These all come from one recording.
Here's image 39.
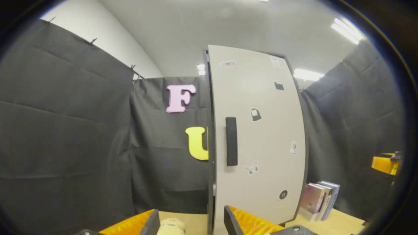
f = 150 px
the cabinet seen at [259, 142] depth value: 0.47 m.
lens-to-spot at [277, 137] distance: 0.48 m.
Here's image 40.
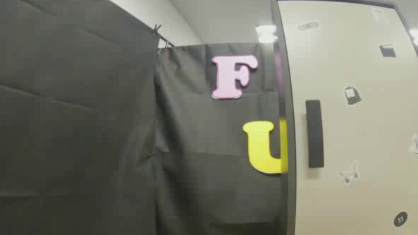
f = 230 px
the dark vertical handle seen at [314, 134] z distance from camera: 0.41 m.
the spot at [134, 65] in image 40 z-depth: 1.25 m.
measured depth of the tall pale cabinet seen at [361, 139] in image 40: 0.40 m.
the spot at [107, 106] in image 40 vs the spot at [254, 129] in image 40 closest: The spot at [107, 106] in image 40.
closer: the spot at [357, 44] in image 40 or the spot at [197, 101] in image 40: The spot at [357, 44] in image 40.
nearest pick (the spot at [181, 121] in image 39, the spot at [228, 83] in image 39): The spot at [228, 83] in image 39.
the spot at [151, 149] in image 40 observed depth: 1.24 m.
